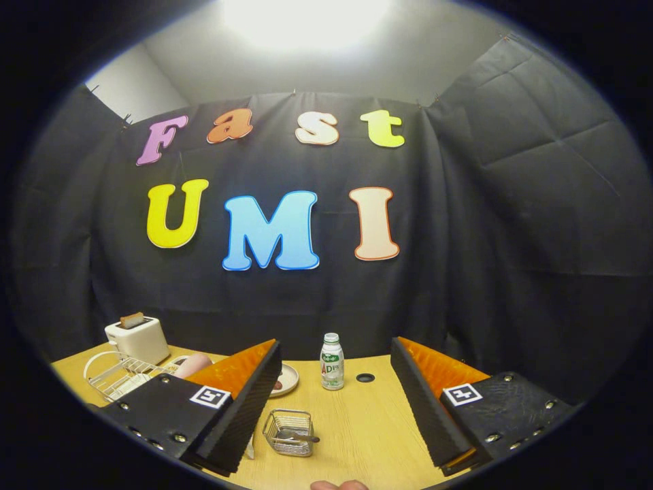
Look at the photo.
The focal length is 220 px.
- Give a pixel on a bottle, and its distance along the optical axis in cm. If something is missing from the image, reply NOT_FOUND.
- (332, 362), 46.4 cm
